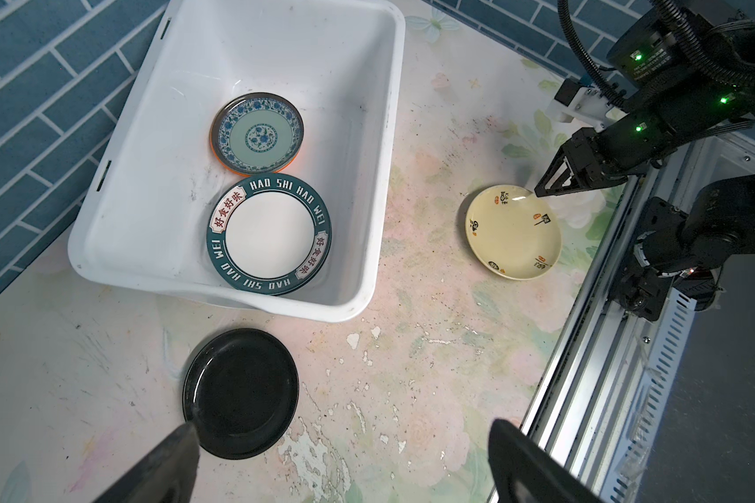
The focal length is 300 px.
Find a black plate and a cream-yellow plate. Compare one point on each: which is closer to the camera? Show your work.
Black plate: at (239, 388), depth ≈ 39.8 cm
Cream-yellow plate: at (513, 230), depth ≈ 48.3 cm
Depths: 39.8 < 48.3
Closer: black plate
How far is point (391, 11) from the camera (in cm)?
39.8
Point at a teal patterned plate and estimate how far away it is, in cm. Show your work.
Pixel: (257, 127)
Opposite edges: (209, 140), (303, 126)
Apparent span = √((303 − 209)² + (140 − 126)²) = 95 px
Actual span ≈ 14.9 cm
Distance = focal length × actual span / apparent span = 300 × 14.9 / 95 = 47.1 cm
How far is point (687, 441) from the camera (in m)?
0.405
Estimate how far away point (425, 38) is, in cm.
58.9
